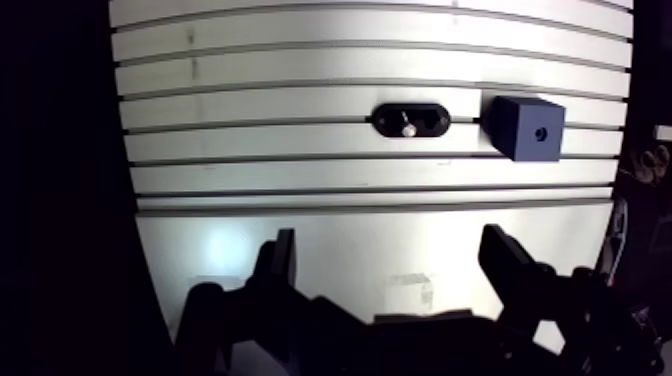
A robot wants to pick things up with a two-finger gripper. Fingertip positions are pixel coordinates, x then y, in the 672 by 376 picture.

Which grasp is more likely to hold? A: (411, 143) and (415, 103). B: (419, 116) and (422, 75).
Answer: A

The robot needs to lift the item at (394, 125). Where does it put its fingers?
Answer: [[404, 100], [410, 150]]

